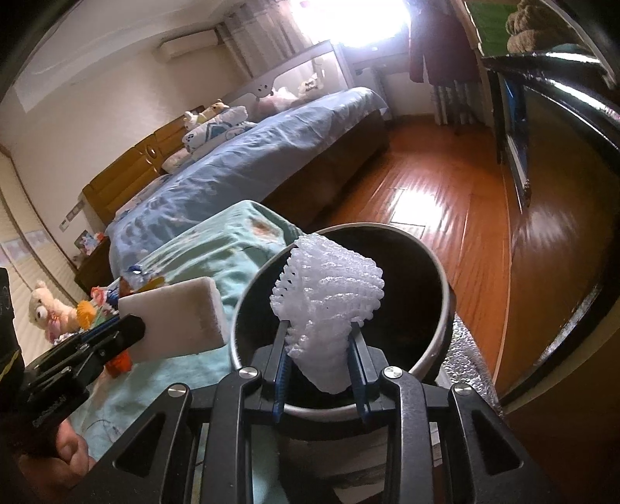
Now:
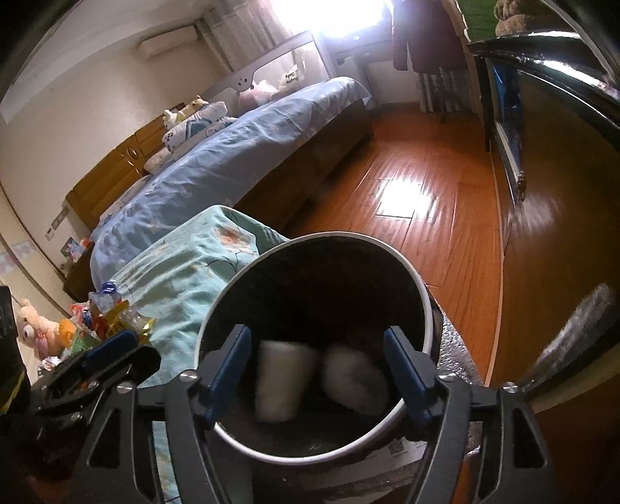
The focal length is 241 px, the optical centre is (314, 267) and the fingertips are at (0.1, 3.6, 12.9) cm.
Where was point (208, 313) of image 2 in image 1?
[244, 291]
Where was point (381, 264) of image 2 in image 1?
[407, 251]
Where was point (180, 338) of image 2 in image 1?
[218, 310]
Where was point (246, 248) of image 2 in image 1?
[275, 240]
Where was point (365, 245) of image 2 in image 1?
[395, 235]
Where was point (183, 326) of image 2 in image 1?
[221, 300]
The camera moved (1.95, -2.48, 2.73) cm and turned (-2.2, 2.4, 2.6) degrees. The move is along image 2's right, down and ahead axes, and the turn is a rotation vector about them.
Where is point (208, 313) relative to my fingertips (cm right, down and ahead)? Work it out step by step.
Match in image 1: (244, 291)
Lens distortion: too large to triangulate
Depth by eye ≈ 20.3 cm
Right of the camera ≈ -9.7 cm
Down from the camera ≈ 4.2 cm
Offset = (right, down, depth) - fingertips = (-9.7, 4.2, 20.3) - (0.1, 3.6, 12.9) = (-9.8, 0.6, 7.4) cm
Between the fingers? no
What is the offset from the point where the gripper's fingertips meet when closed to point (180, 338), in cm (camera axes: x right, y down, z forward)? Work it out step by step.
Match in image 1: (218, 310)
Lens distortion: too large to triangulate
Depth by eye ≈ 17.7 cm
Right of the camera ≈ -11.5 cm
Down from the camera ≈ 6.1 cm
Offset = (right, down, depth) - fingertips = (-11.5, 6.1, 17.7) - (0.1, 3.6, 12.9) = (-11.6, 2.5, 4.8) cm
Between the fingers? no
